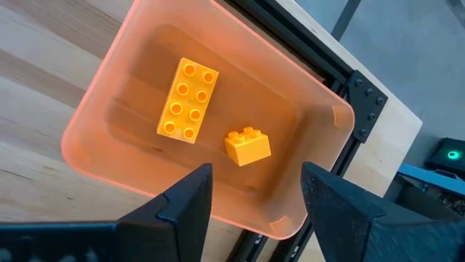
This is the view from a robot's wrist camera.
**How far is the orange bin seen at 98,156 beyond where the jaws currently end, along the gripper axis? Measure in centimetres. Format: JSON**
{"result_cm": 4.9}

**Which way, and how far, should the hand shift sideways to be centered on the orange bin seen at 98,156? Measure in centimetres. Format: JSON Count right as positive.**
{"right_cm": -10.7}

